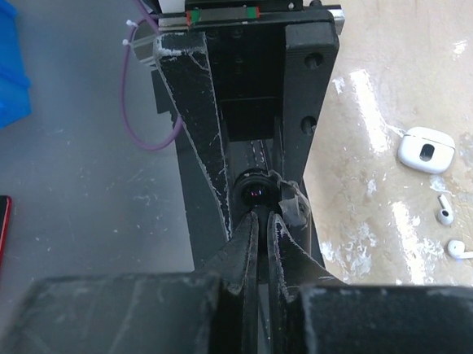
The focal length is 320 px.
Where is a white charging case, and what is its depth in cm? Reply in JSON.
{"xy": [427, 150], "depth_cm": 33.1}
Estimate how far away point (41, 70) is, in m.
0.488
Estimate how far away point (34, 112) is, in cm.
47.6
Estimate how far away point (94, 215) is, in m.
0.424
